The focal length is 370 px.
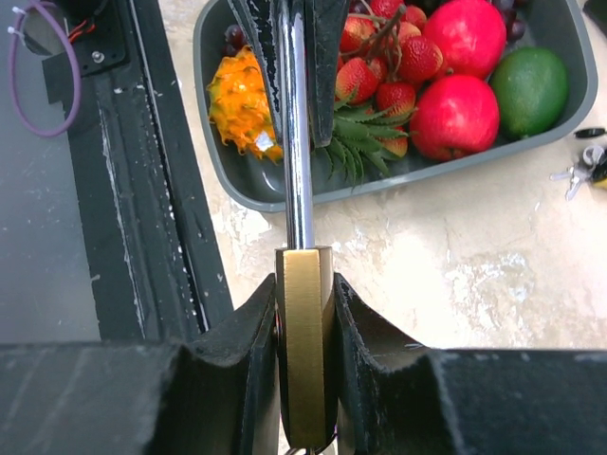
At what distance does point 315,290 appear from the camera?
3.50 inches

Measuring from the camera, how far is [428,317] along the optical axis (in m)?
0.363

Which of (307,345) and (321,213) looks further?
(321,213)

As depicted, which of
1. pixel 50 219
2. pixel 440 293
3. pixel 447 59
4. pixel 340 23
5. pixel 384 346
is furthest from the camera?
pixel 50 219

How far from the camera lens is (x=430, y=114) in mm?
323

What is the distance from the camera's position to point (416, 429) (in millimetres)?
33

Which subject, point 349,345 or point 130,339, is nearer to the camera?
point 349,345

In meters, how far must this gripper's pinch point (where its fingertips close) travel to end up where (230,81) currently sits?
0.241

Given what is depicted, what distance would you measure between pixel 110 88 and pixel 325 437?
1.663 feet

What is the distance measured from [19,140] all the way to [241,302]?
358 mm

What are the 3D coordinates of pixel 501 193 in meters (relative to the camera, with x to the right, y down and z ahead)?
(0.190, -0.039, 0.370)

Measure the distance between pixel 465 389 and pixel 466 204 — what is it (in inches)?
14.70

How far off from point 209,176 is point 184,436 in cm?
41.2

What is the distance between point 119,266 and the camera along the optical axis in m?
0.415

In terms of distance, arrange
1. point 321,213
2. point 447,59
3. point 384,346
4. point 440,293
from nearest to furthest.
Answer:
1. point 384,346
2. point 447,59
3. point 440,293
4. point 321,213

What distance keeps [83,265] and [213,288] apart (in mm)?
157

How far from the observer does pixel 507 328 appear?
0.349 m

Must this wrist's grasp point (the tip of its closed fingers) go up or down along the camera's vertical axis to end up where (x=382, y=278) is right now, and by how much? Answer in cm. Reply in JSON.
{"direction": "down", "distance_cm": 2.7}

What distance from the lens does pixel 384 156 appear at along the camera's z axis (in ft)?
1.175

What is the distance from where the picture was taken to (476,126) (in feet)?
1.027

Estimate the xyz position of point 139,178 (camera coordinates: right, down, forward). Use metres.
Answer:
(-0.200, -0.064, 0.433)

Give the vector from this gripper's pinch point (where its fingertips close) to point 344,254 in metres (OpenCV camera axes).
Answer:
(0.036, 0.004, 0.236)

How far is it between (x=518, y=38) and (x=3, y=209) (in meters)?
0.616

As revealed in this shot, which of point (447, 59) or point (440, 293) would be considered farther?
point (440, 293)

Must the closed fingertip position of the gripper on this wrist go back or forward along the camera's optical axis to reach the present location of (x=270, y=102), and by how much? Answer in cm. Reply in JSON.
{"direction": "back", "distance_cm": 2.4}

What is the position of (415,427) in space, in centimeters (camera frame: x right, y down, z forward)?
(0.9, 1.7, 3.3)

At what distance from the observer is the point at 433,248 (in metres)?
0.372
